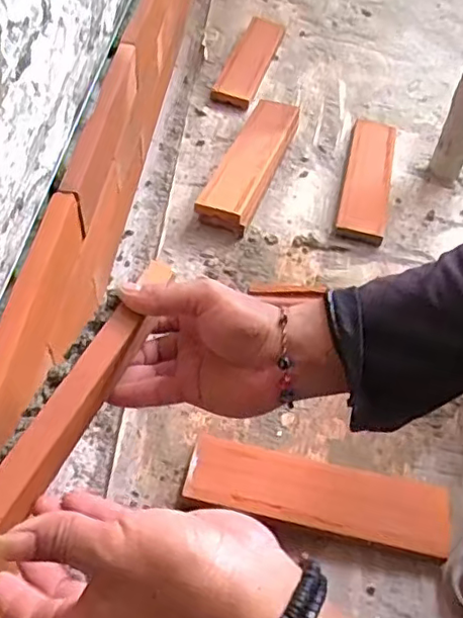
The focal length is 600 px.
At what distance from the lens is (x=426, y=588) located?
20.23 inches

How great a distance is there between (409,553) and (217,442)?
18.7cm

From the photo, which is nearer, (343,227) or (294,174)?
(343,227)

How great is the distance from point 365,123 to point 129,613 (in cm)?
72.4

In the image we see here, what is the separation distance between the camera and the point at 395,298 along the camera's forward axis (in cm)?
36.4

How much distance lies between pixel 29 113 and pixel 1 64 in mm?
63

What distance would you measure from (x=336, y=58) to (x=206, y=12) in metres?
0.238

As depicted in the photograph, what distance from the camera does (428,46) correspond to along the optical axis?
95.6 cm

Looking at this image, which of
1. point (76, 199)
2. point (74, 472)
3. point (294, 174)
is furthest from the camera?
point (294, 174)

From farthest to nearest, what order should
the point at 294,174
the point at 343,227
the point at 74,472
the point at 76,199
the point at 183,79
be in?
the point at 183,79, the point at 294,174, the point at 343,227, the point at 74,472, the point at 76,199

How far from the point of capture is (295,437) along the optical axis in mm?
579

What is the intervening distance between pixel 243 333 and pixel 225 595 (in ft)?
0.505

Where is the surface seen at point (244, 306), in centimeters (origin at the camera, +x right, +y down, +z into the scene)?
(0.8, -0.1, 37.4)

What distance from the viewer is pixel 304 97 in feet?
2.852

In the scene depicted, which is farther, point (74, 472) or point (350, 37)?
point (350, 37)

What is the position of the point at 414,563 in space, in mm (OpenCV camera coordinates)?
(155, 215, 521)

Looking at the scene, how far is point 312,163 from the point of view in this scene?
0.793m

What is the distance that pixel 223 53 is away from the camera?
0.916 meters

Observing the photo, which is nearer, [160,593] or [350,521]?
[160,593]

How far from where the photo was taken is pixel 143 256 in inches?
27.44

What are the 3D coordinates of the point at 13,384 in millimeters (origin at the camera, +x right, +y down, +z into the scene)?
(-158, 55, 437)

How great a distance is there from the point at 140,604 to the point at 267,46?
0.860 meters

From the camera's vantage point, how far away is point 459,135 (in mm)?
739
